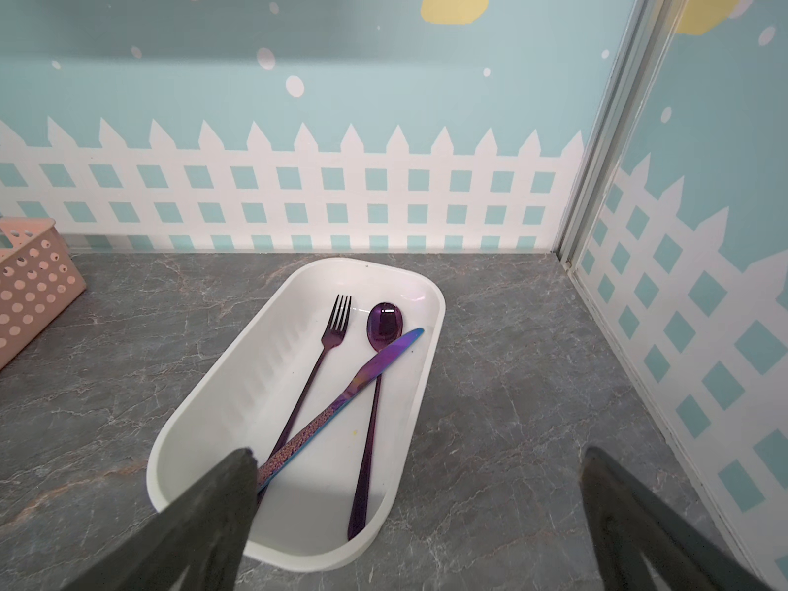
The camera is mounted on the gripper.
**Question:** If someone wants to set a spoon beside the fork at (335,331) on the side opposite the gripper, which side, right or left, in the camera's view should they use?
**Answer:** Left

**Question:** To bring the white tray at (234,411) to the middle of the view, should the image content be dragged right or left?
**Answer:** Right

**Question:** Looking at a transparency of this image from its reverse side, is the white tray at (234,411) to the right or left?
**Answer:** Right

